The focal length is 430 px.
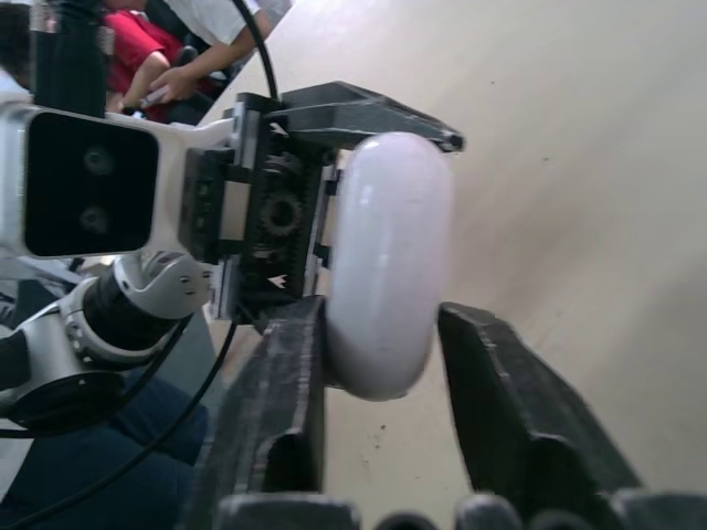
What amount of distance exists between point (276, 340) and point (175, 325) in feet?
0.862

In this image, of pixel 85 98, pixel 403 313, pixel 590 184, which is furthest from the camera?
pixel 590 184

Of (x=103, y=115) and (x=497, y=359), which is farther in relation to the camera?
(x=103, y=115)

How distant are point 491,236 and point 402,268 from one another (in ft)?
0.496

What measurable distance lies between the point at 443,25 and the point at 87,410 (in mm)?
377

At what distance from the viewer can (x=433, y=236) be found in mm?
83

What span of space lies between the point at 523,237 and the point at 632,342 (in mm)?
68

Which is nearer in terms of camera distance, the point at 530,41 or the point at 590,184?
the point at 590,184

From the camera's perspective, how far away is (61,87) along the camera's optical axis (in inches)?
4.98

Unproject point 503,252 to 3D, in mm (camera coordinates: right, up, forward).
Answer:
(72, 7, 211)

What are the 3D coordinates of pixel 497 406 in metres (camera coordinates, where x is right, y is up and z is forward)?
(0.022, -0.022, 0.066)

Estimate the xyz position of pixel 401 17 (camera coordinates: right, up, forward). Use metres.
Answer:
(0.040, 0.222, 0.381)

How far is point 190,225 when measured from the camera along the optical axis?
0.143m

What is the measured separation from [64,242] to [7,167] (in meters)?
0.024

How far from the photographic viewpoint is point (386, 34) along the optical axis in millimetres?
385

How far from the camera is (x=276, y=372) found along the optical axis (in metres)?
0.065

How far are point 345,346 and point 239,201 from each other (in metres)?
0.074

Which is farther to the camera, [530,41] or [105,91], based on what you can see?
[530,41]

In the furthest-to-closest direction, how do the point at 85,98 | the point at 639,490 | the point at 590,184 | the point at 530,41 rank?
the point at 530,41
the point at 590,184
the point at 85,98
the point at 639,490

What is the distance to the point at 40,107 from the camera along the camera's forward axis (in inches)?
4.64

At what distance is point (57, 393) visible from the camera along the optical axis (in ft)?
0.883

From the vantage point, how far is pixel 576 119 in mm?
218

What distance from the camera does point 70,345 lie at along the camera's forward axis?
0.927 ft
